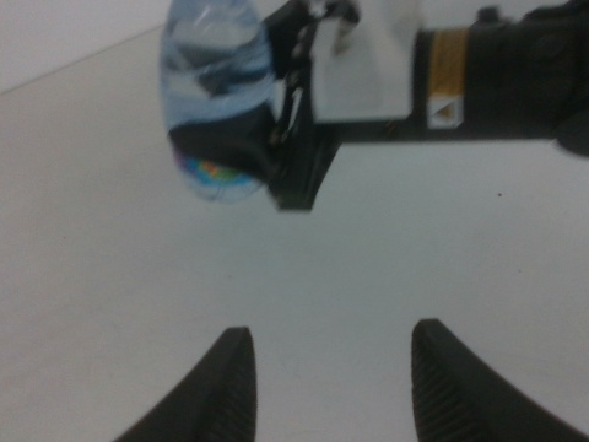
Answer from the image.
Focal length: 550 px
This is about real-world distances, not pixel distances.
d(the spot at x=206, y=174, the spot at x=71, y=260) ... 17.7 cm
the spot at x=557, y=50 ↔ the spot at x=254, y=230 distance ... 25.8 cm
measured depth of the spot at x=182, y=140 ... 29.7 cm
